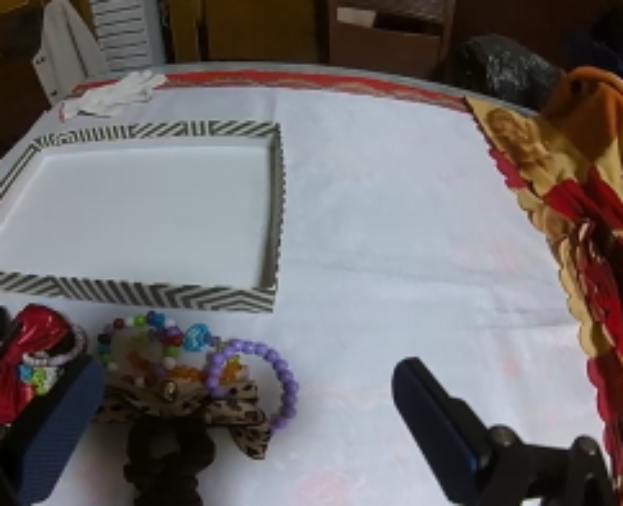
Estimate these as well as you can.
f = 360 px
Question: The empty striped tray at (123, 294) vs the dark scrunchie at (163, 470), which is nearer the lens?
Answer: I'd say the dark scrunchie.

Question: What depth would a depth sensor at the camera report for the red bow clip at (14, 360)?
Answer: Approximately 18.3 cm.

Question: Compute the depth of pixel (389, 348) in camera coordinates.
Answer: About 26.6 cm from the camera.

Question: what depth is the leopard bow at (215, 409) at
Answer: Roughly 18.6 cm.

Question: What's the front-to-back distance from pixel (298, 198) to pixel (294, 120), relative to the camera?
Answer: Pixel (294, 120) is 10.4 cm farther back.

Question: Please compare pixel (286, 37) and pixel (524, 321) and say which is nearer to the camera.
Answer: Pretty sure it's pixel (524, 321).

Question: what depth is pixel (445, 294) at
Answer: 30.5 cm or so.

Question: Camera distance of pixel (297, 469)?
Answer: The camera is 19.9 cm from pixel (297, 469).

